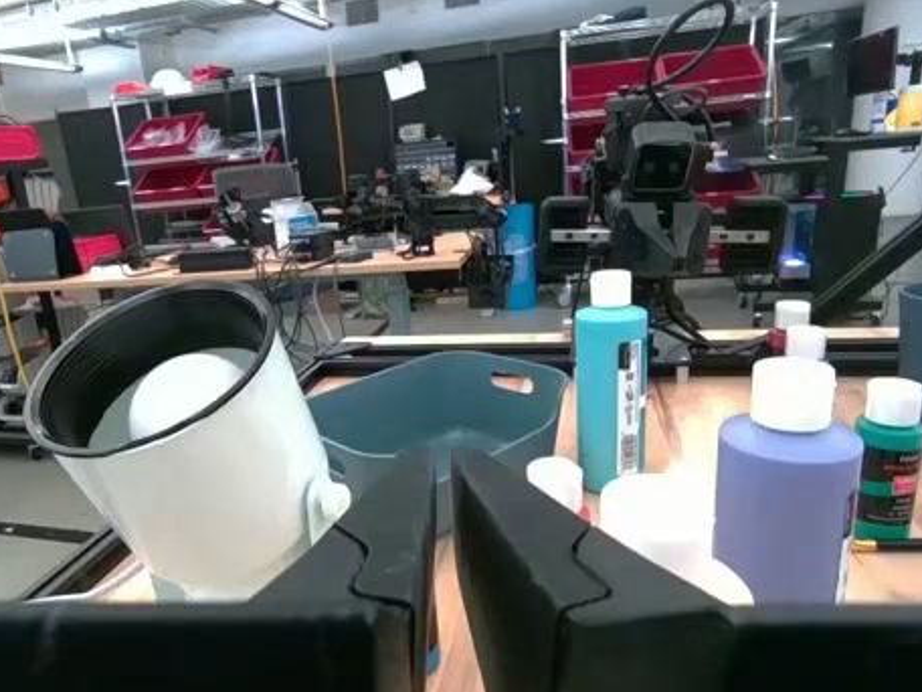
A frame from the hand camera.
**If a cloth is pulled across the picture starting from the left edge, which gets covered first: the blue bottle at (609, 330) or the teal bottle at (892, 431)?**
the blue bottle

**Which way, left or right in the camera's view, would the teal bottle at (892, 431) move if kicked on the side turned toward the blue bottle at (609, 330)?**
right

